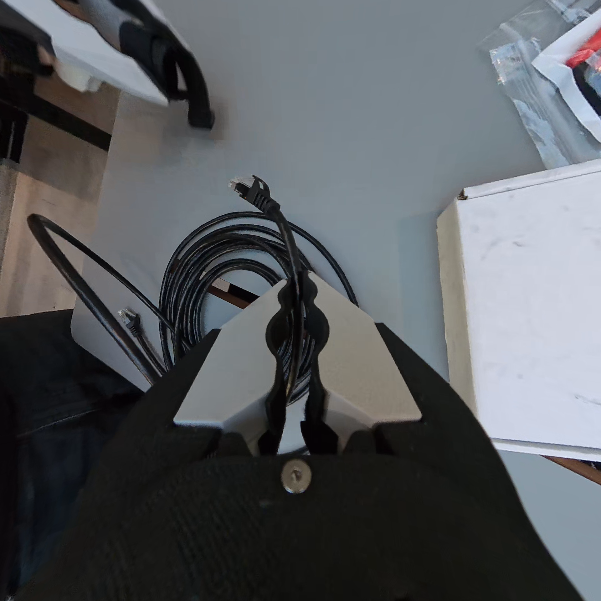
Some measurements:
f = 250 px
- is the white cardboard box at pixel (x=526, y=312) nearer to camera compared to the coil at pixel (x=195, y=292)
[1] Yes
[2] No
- [1] Yes
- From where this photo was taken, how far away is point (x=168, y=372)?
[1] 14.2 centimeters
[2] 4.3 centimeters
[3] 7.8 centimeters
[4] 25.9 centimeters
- [3] 7.8 centimeters
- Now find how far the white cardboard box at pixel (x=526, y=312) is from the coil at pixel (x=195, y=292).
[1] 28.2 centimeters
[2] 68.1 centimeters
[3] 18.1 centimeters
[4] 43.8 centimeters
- [1] 28.2 centimeters
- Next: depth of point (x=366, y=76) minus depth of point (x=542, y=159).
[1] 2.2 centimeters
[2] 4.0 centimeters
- [2] 4.0 centimeters
